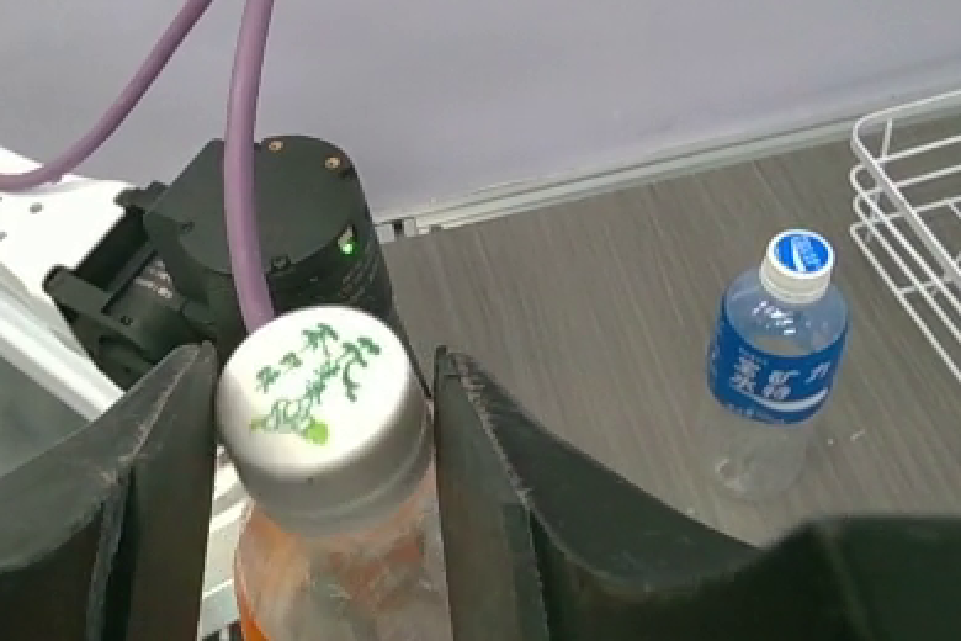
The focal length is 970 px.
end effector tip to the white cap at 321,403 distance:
1.3 cm
